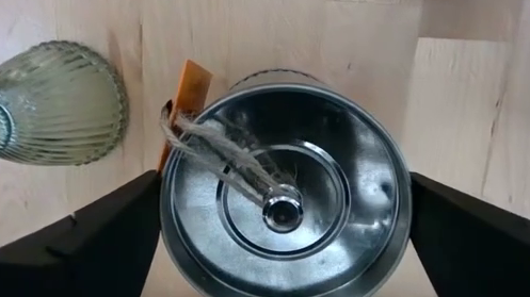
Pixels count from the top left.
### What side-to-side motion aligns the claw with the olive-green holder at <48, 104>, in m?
Around 0.101 metres left.

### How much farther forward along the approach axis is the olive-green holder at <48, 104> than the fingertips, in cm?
Approximately 5.0 centimetres.

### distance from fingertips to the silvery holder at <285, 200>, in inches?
Roughly 0.5 inches.

